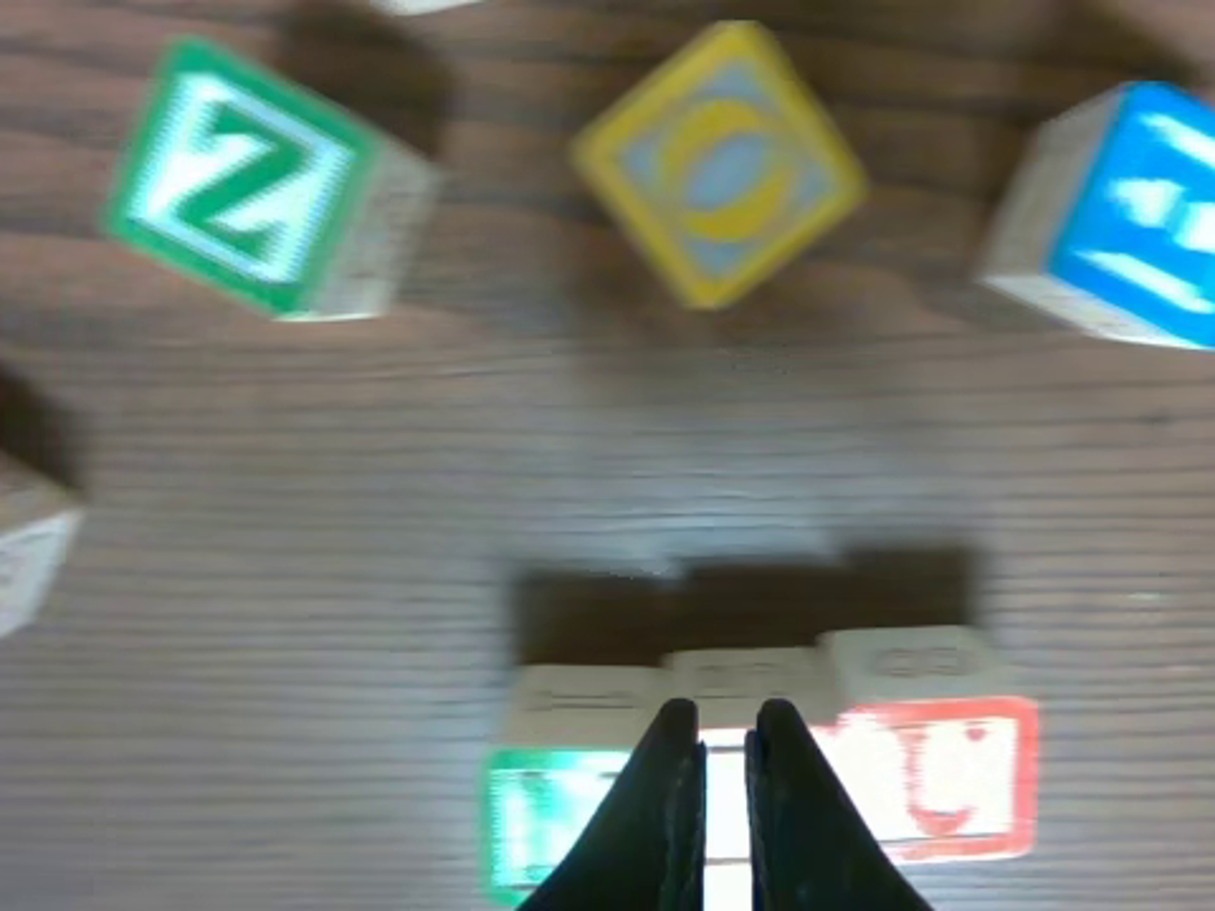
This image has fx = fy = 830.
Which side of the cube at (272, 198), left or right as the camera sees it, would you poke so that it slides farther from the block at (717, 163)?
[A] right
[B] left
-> [A]
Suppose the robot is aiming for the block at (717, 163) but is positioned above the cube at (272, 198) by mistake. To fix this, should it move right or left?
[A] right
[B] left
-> [A]
